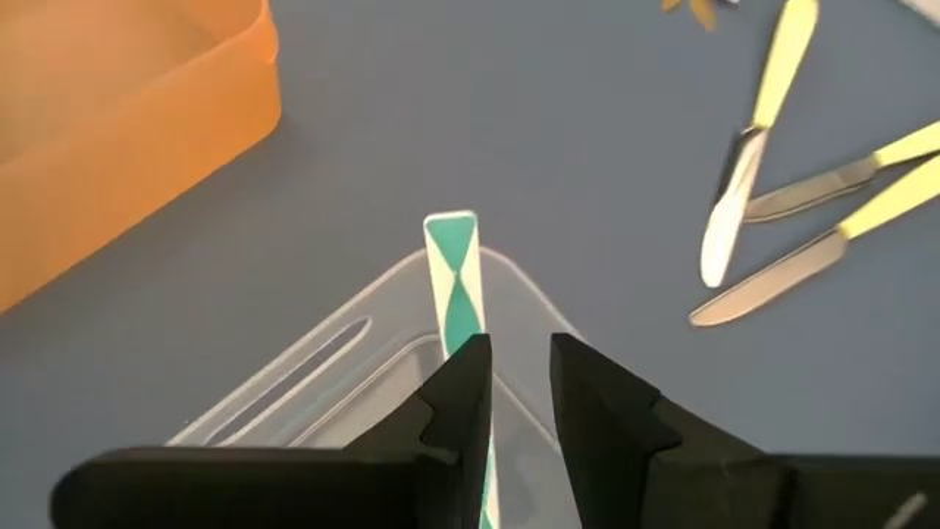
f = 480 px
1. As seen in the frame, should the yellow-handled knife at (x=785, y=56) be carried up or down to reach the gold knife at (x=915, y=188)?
Down
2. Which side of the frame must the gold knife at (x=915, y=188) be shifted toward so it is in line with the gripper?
Left
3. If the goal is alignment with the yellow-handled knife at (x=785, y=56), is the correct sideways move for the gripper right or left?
Right
